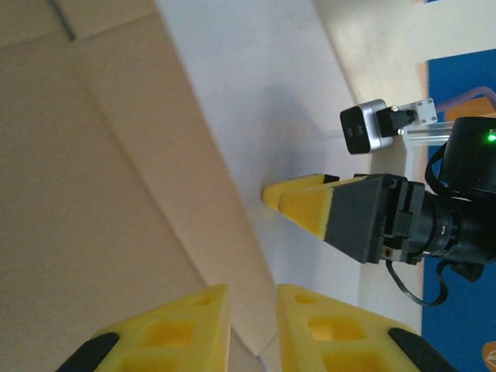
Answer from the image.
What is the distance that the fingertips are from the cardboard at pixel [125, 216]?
9.6 cm
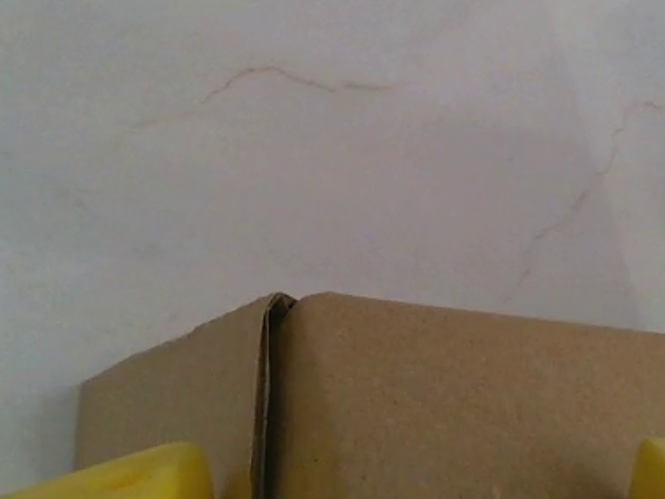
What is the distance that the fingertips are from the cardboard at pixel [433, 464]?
1.0 cm
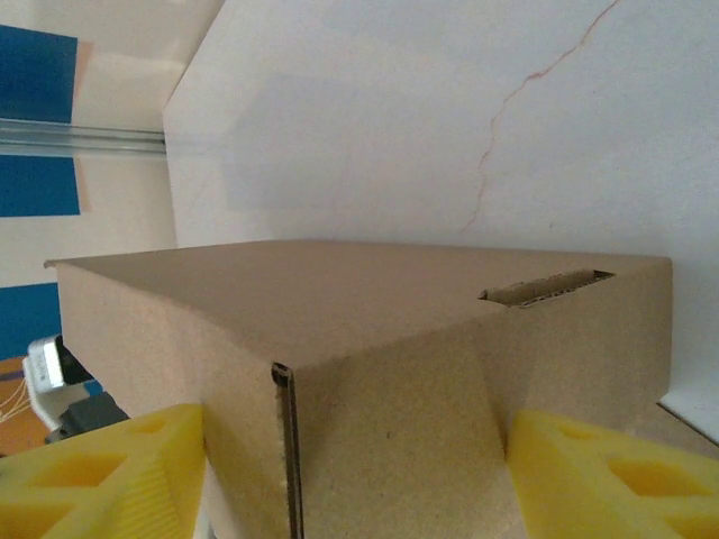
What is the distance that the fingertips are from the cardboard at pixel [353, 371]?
3.0 cm
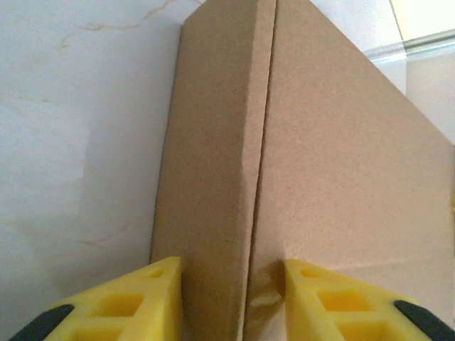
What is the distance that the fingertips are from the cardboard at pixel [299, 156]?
4.6 cm
